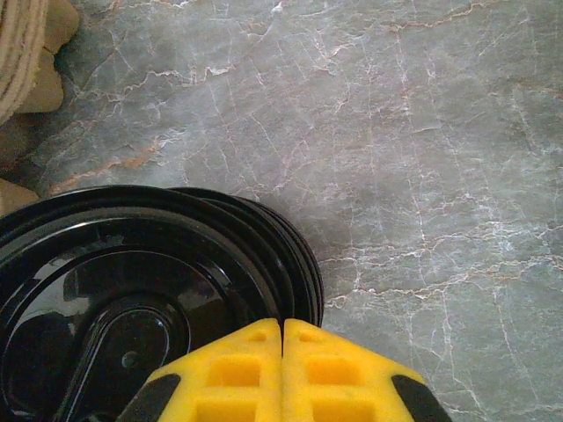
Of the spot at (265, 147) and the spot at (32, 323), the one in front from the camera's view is the spot at (32, 323).
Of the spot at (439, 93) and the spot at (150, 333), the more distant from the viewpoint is the spot at (439, 93).
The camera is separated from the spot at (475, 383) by 6.1 in.
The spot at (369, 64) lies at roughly 6.4 in from the camera.
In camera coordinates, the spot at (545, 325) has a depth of 5.8 in.
